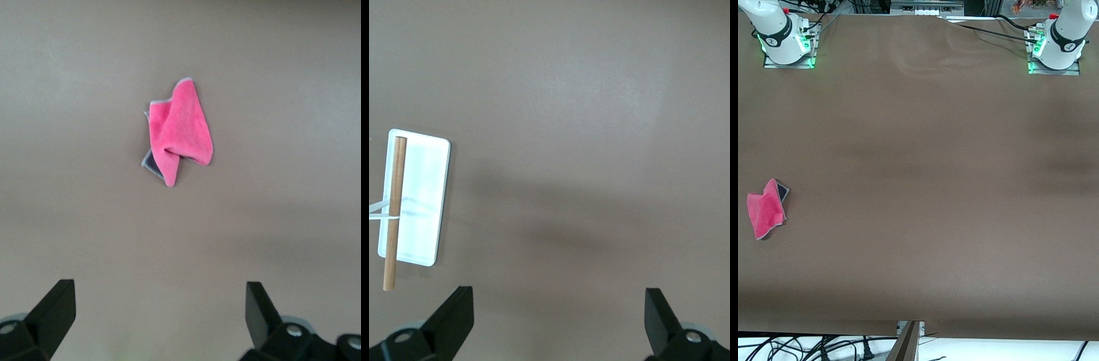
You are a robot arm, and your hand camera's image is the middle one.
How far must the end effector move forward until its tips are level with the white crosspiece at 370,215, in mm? 244 mm
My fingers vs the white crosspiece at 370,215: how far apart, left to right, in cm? left: 28.5 cm
